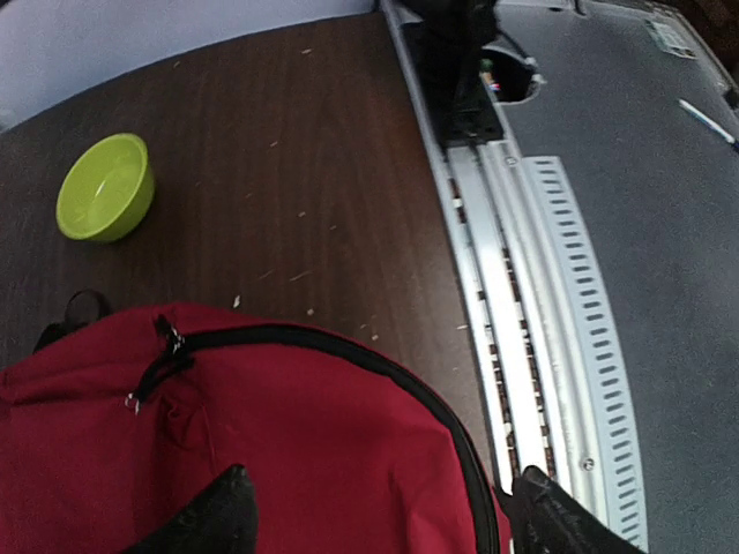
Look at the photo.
Operator: From the camera, how far is point column 693, row 98? Tell me briefly.
Robot: Approximately 38.0 centimeters.
Operator: For my depth test, please say which of point column 447, row 245 and point column 131, row 44 is the farther object. Tell me briefly.
Robot: Probably point column 131, row 44.
Operator: Which is the far one, point column 216, row 404 or point column 553, row 246? Tell me briefly.
Robot: Point column 553, row 246.
Operator: distance from point column 447, row 245 to point column 293, row 174? Tell me briefly.
Robot: Just about 15.5 centimeters.
Operator: Tell me how far into the scene point column 293, row 174 sits, measured from the camera. Tell me briefly.
Robot: That's 34.5 centimeters.
Operator: I want to know how far point column 596, row 76 is from the camera. Tell me briefly.
Robot: 38.1 centimeters or so.
